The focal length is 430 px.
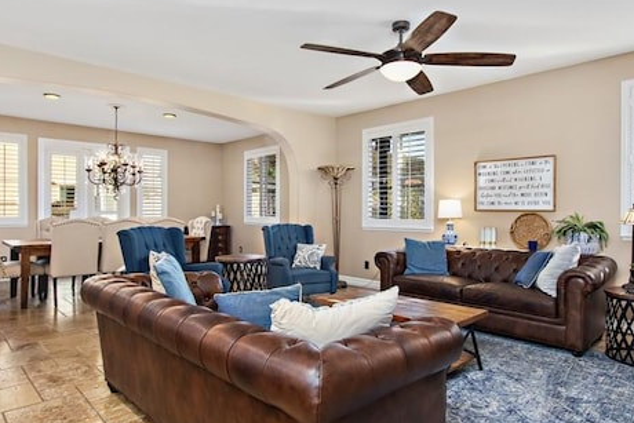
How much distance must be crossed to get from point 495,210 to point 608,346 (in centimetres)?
194

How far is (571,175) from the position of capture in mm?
4408

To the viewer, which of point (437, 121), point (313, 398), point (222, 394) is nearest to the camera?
point (313, 398)

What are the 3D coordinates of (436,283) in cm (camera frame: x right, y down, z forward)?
(121, 72, 431)

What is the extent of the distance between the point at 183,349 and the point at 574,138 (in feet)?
14.2

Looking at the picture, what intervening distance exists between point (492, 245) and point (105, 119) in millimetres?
6135

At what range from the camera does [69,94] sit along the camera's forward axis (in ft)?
18.4

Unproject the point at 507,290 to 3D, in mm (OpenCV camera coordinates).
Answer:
(1733, 713, 3853)

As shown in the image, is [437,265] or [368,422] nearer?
[368,422]

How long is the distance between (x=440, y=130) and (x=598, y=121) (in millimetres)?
1817

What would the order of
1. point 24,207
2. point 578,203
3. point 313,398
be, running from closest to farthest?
point 313,398 < point 578,203 < point 24,207

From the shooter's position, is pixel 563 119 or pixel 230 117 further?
pixel 230 117

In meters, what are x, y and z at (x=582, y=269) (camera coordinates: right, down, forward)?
(2.19, 0.48, 3.48)

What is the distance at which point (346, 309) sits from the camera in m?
1.70

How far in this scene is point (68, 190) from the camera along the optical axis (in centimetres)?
754

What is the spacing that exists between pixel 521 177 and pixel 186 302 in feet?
13.0

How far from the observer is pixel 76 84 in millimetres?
4419

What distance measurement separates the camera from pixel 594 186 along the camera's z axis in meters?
4.23

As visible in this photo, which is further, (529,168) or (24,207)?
(24,207)

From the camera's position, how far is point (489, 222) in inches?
200

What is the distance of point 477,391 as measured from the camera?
2784mm

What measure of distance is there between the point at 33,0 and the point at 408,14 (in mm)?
2744

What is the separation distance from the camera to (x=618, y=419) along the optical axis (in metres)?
2.40
